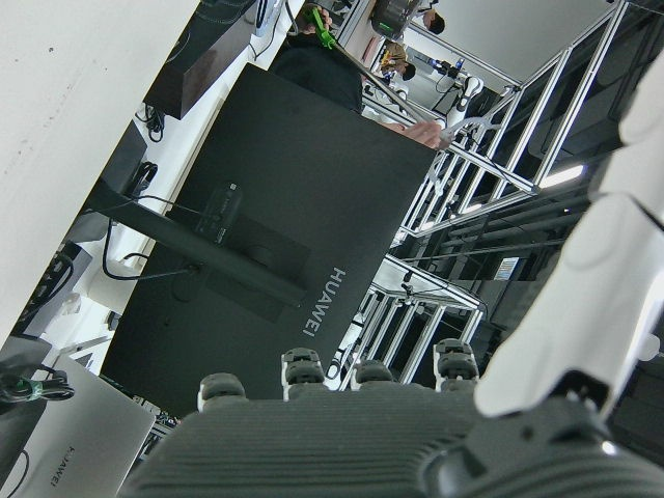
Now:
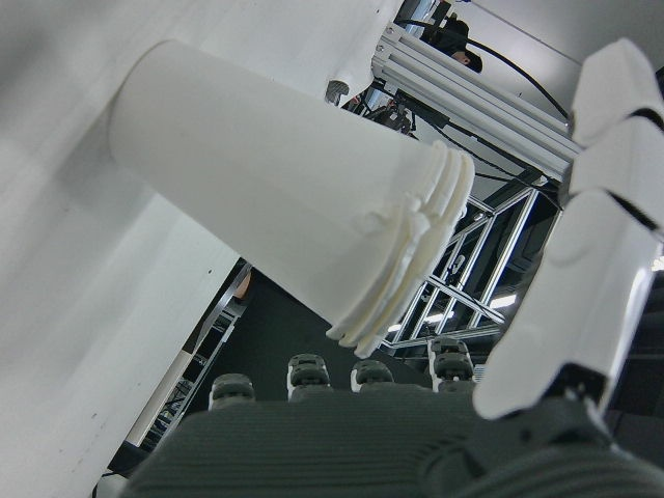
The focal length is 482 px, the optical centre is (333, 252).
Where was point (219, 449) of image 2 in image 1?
on the gripper
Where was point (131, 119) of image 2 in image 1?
out of view
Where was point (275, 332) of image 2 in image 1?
[263, 107]
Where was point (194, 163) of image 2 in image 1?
out of view
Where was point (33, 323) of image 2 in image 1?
out of view
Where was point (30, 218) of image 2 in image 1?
out of view
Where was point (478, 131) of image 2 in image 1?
out of view
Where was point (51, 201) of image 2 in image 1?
out of view
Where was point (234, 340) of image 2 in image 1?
[224, 117]
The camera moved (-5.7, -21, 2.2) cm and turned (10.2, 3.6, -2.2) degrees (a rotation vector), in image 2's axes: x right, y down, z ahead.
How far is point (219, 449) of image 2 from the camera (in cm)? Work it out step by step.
In image 1: it moves with the camera, so can't triangulate
Depth by eye: about 8.2 cm
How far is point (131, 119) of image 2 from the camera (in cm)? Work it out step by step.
In image 1: out of view, so can't triangulate
Depth by eye: about 16.3 cm
